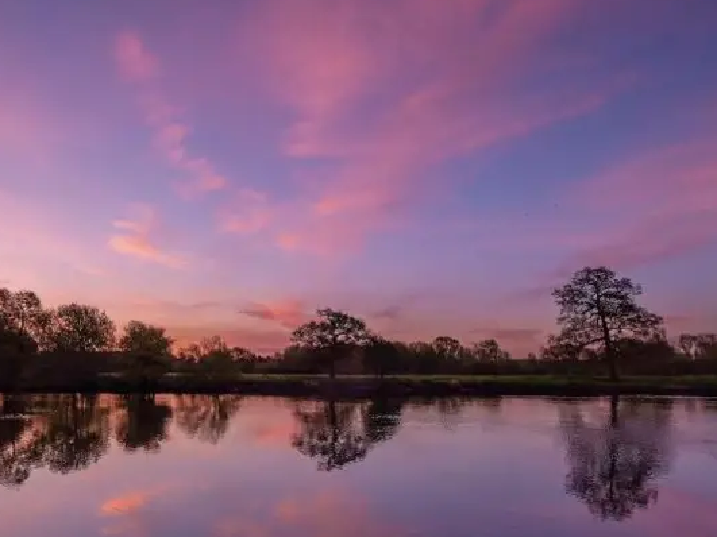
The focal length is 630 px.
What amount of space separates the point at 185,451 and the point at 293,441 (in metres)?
5.95

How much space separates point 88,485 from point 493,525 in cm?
1365

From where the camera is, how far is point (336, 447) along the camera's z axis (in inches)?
1211

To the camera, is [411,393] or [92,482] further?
[411,393]

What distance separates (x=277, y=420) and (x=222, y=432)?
26.1 ft

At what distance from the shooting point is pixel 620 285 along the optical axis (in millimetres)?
73032

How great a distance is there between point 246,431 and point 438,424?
12.3m

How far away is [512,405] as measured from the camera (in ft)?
187

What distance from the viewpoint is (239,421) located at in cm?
4429

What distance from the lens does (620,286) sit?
240ft

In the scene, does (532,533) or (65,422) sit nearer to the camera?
(532,533)

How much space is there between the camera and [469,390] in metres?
75.4

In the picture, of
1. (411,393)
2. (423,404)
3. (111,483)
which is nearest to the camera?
(111,483)

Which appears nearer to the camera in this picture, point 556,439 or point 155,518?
point 155,518

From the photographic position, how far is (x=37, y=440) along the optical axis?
3255 centimetres

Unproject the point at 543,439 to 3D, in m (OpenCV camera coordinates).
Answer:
(9.62, 8.92, 32.61)

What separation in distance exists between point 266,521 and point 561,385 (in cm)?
6287

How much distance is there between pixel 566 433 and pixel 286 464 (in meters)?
17.0

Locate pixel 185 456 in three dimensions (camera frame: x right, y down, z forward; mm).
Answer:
(-7673, 8389, 27595)

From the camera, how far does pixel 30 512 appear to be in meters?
17.5

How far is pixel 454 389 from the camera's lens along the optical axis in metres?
75.9

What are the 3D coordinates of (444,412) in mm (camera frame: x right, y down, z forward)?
(6979, 11676, 50614)

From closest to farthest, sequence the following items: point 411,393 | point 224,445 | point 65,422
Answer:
1. point 224,445
2. point 65,422
3. point 411,393
